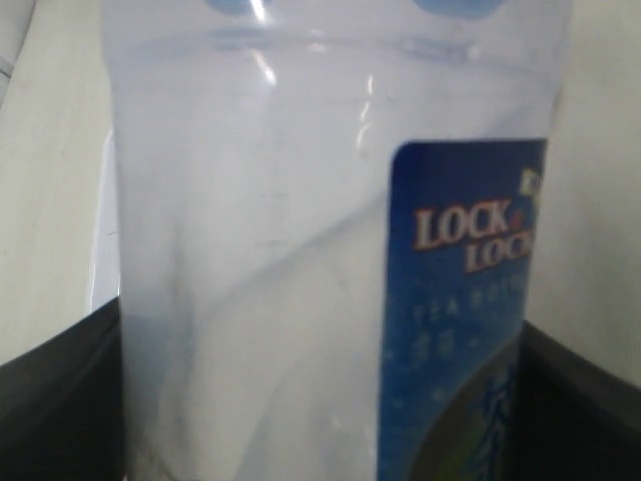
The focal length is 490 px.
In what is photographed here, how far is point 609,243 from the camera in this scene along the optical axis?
146 millimetres

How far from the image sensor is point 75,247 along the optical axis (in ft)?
1.09

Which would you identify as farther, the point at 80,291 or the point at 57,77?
the point at 57,77

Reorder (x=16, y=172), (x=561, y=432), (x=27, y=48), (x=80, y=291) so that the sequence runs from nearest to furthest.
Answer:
(x=561, y=432) < (x=80, y=291) < (x=16, y=172) < (x=27, y=48)

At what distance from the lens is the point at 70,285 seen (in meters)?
0.32

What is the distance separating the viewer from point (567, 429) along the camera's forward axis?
0.08m

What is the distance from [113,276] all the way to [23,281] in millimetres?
118

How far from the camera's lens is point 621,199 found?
0.490 ft

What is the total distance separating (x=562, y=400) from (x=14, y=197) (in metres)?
0.47

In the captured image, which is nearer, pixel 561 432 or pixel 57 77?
pixel 561 432

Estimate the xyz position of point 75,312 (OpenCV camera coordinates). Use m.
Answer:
(-0.146, 0.057, 0.298)

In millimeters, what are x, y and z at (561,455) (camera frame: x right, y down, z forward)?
(40, 39, 82)

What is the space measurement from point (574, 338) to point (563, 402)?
0.07 m

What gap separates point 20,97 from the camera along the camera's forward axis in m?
0.56

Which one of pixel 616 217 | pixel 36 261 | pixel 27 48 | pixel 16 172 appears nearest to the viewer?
pixel 616 217

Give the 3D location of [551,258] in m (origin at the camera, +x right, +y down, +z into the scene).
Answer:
(0.072, 0.012, 0.153)

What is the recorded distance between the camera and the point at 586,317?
14.1 cm

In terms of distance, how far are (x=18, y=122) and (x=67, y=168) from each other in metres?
0.18

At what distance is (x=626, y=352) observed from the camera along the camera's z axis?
132 mm

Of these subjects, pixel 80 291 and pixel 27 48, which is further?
pixel 27 48

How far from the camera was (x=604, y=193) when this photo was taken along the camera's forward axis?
15.3 cm

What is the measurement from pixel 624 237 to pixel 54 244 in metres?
0.34

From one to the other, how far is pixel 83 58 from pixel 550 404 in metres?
0.52
